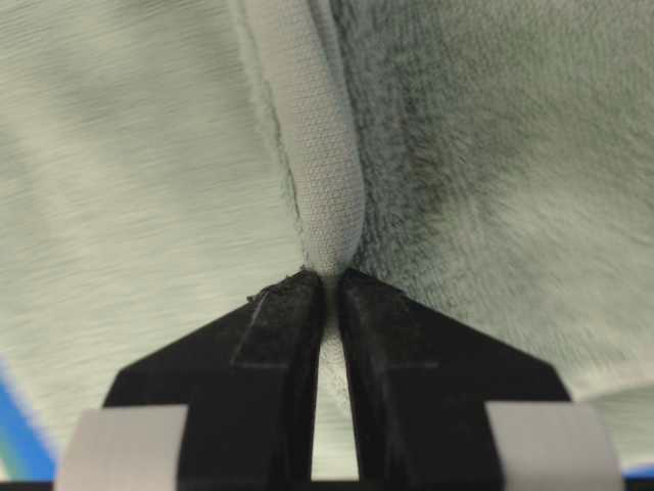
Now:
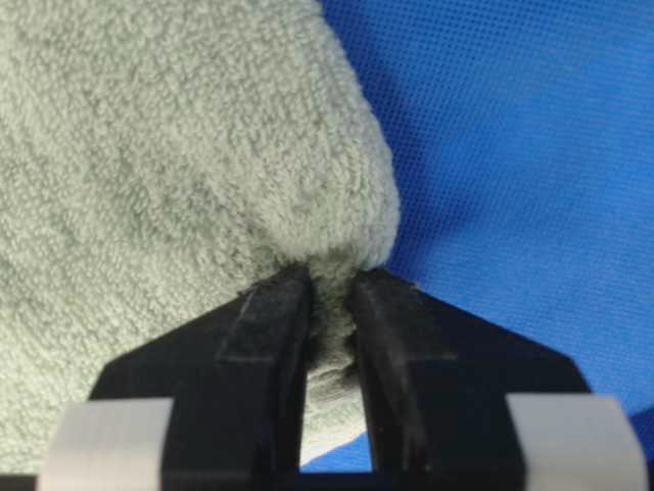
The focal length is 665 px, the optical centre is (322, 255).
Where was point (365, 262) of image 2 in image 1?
moved
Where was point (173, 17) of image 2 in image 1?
out of view
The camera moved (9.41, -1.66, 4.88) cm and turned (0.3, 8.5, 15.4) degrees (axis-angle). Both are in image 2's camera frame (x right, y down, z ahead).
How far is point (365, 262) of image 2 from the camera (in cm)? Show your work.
Same point in image 1: it moved, so can't triangulate
Depth ~ 15.6 cm
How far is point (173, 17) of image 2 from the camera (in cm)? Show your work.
Same point in image 1: out of view, so can't triangulate
Depth ~ 15.5 cm
